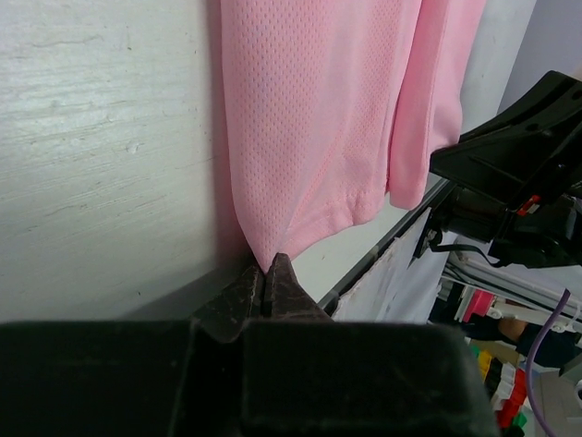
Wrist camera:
Prompt: Q: distance between the spot at <353, 303> and the spot at <42, 49>? (in m)
Response: ~0.252 m.

Prompt: Find the real distance, not the image one, between the spot at <370, 63> and the spot at <143, 14>. (in m)
Response: ~0.099 m.

Prompt: distance camera the spot at <288, 141>
(in m)
Response: ~0.115 m.

Prompt: between the spot at <183, 265> and the spot at <73, 227> which is further from camera
Response: The spot at <183, 265>.

Prompt: the depth at the spot at <42, 49>? (in m)
Response: ~0.064 m.

